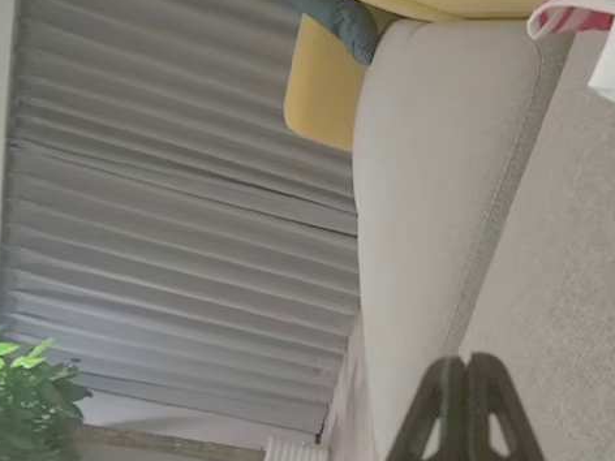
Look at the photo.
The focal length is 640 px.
1. what is distance of point (262, 397) to the camera
Measure in m.
Around 4.44 meters.
2. farther from camera: point (313, 65) or point (24, 258)?
Point (24, 258).
3. What's the depth of point (59, 347) in this frame? Measure in m.
Around 4.44 meters.
